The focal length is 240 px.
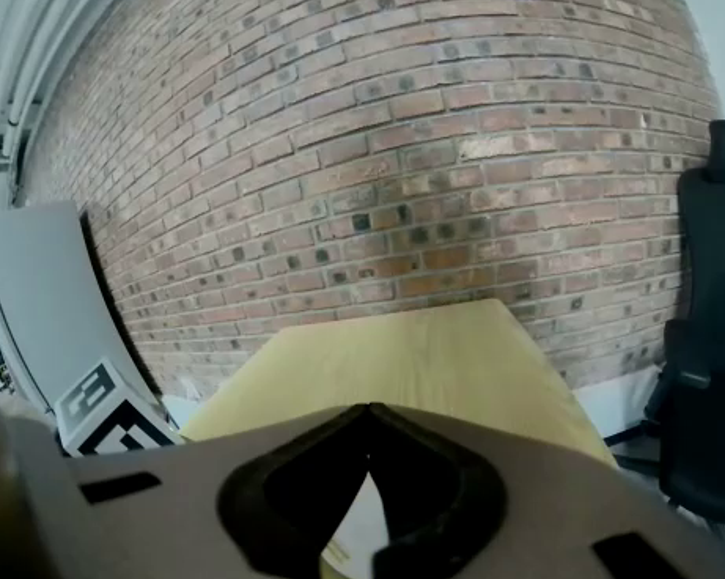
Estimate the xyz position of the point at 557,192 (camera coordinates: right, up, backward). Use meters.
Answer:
(0.454, 0.226, -0.435)

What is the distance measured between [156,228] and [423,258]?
36.18 inches

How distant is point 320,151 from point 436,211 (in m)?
0.310

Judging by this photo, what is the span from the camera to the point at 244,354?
31.32 inches

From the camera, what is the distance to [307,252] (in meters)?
0.611

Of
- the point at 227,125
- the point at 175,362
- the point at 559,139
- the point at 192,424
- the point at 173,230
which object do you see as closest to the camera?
the point at 192,424

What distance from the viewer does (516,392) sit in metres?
0.264

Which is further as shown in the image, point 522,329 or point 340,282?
point 340,282

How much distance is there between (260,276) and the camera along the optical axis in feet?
2.182

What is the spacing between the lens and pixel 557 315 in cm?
53.1

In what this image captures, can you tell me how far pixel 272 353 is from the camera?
559 millimetres

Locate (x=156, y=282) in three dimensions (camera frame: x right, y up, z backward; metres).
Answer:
(-0.828, 0.027, -0.782)

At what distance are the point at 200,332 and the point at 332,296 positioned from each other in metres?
0.591

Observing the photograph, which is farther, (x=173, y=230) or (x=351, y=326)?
(x=173, y=230)

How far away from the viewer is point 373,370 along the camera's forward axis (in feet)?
1.321

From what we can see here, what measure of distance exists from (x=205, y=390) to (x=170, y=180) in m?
0.904

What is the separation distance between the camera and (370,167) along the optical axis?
0.508m

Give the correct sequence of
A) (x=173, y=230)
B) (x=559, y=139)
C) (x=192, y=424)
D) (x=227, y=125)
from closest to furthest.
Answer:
(x=192, y=424) < (x=559, y=139) < (x=227, y=125) < (x=173, y=230)

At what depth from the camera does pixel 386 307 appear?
0.621 metres

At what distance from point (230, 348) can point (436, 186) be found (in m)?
0.853

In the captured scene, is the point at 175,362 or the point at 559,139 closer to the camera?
the point at 559,139

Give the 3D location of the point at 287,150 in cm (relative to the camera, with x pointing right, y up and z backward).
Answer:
(-18.8, 34.5, -52.4)

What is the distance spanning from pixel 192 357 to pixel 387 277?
2.983ft
